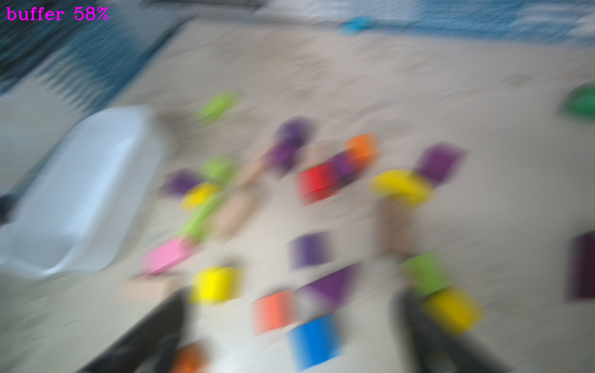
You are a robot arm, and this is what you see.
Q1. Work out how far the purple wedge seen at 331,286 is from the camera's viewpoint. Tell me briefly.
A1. About 20.3 centimeters from the camera.

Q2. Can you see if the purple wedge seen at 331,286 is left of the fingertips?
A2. nope

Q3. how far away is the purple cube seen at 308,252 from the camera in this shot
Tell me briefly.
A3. It's about 23.5 centimeters away.

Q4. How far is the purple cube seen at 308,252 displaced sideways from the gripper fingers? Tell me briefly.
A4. Around 1.5 centimeters right.

